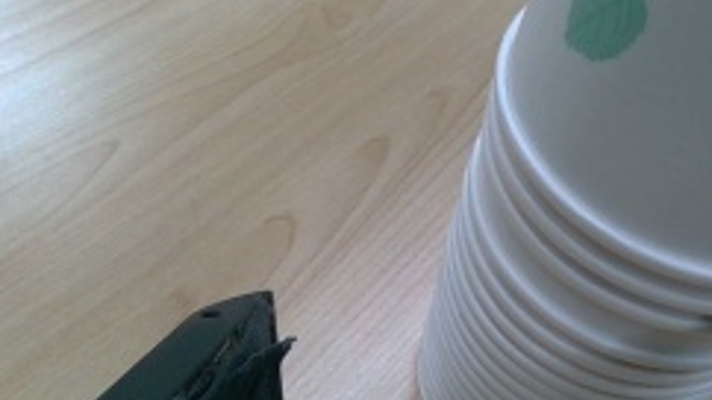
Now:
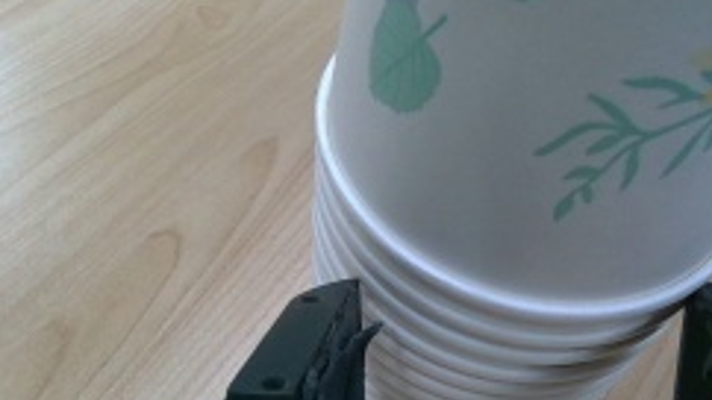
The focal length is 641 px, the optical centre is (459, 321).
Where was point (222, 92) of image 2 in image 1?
[340, 88]
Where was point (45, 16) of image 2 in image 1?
[185, 6]
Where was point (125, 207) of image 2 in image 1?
[246, 190]
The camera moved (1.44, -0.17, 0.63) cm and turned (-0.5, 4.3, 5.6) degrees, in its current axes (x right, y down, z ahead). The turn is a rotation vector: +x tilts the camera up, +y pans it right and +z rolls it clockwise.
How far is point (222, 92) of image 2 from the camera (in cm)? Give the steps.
In image 1: (340, 88)
Lens distortion: small
Without the rotation = (340, 88) rotated by (0.5, -4.3, -5.6) degrees = (266, 93)
Disparity in x = 266 - 222 = 44 px
Pixels from centre = 266 - 459 = -193 px
Depth = (focal length * move right - pixels from centre * move ahead) / disparity = (641 * 1.44 - (-193) * 0.63) / 44 = (923.04 - (-121.59)) / 44 = 1044.63 / 44 = 23.7 cm
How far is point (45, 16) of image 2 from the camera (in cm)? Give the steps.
In image 1: (185, 6)
Lens distortion: small
Without the rotation = (185, 6) rotated by (0.5, -4.3, -5.6) degrees = (93, 19)
Disparity in x = 93 - 45 = 48 px
Pixels from centre = 93 - 459 = -366 px
Depth = (focal length * move right - pixels from centre * move ahead) / disparity = (641 * 1.44 - (-366) * 0.63) / 48 = (923.04 - (-230.58)) / 48 = 1153.62 / 48 = 24.0 cm
